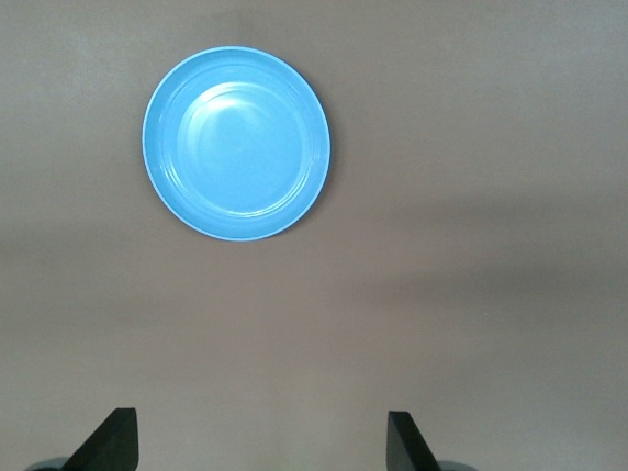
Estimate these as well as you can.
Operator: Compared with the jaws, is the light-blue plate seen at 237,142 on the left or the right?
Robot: The answer is left.
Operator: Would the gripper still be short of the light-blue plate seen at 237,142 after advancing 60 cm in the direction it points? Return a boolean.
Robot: false
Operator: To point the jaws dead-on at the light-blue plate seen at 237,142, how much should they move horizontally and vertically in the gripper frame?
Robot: It's 4.8 cm left and 15.8 cm up.
